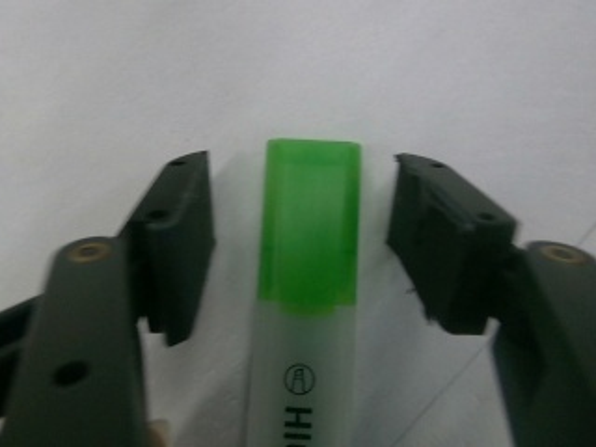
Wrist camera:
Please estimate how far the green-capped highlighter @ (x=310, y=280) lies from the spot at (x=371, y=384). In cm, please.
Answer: The spot at (x=371, y=384) lies at a distance from the green-capped highlighter @ (x=310, y=280) of about 3 cm.
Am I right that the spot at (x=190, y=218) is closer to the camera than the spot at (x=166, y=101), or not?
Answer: yes
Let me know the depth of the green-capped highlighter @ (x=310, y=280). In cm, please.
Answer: The camera sees the green-capped highlighter @ (x=310, y=280) at a depth of 9 cm.
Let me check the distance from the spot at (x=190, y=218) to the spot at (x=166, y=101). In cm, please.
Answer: The vector from the spot at (x=190, y=218) to the spot at (x=166, y=101) has a length of 5 cm.
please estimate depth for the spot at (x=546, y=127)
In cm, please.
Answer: In this image, the depth of the spot at (x=546, y=127) is roughly 11 cm.
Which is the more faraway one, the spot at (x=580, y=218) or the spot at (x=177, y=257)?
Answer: When the spot at (x=580, y=218) and the spot at (x=177, y=257) are compared by camera distance, the farther is the spot at (x=580, y=218).
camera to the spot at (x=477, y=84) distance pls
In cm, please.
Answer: In camera coordinates, the spot at (x=477, y=84) has a depth of 11 cm.
